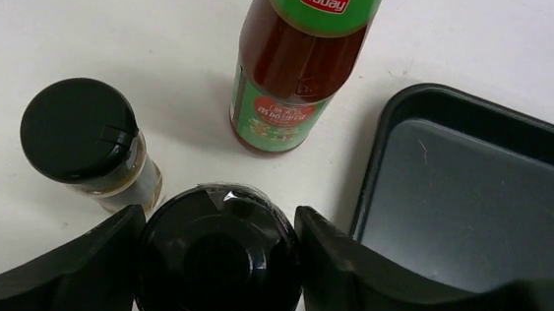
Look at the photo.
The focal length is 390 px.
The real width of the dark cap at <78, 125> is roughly 4 centimeters.
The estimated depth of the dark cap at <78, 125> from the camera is 14 centimeters.
